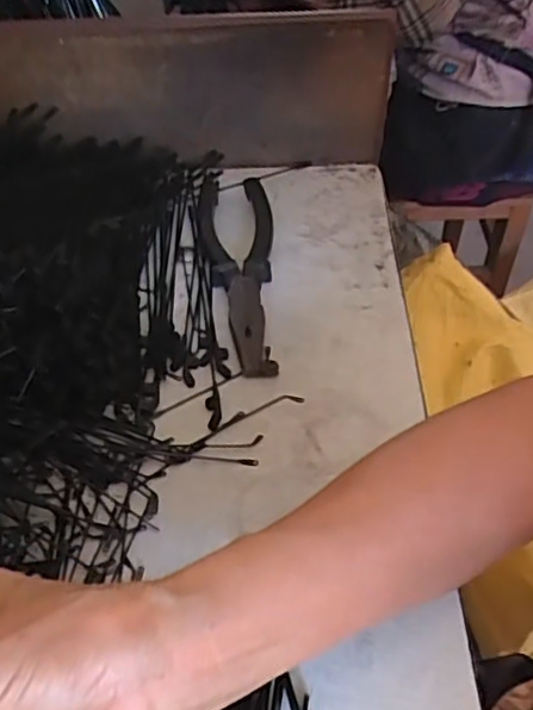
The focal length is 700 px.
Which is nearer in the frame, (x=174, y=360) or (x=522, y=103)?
(x=174, y=360)

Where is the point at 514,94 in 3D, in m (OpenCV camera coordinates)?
(0.331, -0.348, 0.939)

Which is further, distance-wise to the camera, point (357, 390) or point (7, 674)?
point (357, 390)

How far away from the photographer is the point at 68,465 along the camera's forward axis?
0.383 meters

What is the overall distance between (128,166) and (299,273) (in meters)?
0.175

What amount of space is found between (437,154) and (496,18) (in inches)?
7.03

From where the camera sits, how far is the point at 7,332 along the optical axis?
392 millimetres

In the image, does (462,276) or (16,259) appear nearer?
(16,259)

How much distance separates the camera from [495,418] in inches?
12.36

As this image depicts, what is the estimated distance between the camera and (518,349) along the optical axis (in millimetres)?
765

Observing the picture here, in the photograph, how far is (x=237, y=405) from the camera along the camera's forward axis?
410 millimetres

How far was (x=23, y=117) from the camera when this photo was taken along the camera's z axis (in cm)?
55.8

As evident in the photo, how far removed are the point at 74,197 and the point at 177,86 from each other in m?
0.122

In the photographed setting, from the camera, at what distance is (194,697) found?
0.237m

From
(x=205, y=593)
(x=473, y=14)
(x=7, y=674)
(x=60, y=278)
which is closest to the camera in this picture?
(x=7, y=674)

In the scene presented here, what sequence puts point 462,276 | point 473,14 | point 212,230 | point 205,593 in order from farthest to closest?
point 473,14
point 462,276
point 212,230
point 205,593

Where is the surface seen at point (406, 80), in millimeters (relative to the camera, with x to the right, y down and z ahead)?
(197, -388, 988)

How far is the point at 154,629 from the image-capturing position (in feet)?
0.751

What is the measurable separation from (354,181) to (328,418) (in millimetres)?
244

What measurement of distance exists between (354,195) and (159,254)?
16.2cm

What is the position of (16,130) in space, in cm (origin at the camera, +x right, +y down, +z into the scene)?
(-20.4, -18.4, 56.6)

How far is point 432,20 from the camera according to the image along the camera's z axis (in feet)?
2.574

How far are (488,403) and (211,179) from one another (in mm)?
323
